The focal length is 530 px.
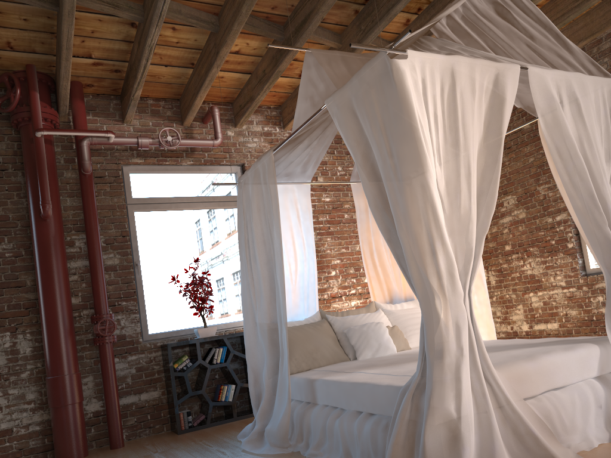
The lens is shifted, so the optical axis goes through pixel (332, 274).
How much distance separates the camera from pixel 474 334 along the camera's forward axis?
2.47 meters

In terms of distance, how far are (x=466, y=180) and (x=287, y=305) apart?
227 centimetres

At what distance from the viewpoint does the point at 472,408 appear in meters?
2.33

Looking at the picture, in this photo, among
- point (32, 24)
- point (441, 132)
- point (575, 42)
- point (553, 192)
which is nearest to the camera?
point (441, 132)

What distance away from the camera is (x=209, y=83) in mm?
4813

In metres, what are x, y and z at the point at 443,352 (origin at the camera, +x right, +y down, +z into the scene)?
(0.51, 0.36, 2.40)

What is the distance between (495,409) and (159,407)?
3611 mm

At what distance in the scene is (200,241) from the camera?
5.59 meters

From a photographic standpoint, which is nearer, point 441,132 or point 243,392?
point 441,132

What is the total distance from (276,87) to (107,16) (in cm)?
196

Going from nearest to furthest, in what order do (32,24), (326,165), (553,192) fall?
(32,24), (553,192), (326,165)

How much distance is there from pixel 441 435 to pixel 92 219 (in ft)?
12.6

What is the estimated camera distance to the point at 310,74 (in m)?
3.60

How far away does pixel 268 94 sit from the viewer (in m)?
5.80

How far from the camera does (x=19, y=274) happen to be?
15.3ft

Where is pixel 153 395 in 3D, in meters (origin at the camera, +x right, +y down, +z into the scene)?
(-1.71, 1.17, 5.08)

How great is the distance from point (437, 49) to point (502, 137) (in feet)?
2.83

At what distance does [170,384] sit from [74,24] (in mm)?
3053

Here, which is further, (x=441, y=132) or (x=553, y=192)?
(x=553, y=192)

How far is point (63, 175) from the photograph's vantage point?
4956 millimetres

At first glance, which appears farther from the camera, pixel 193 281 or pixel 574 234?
pixel 574 234

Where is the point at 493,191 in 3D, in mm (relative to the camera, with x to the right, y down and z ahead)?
(811, -415, 2640)

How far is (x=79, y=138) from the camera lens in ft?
15.9
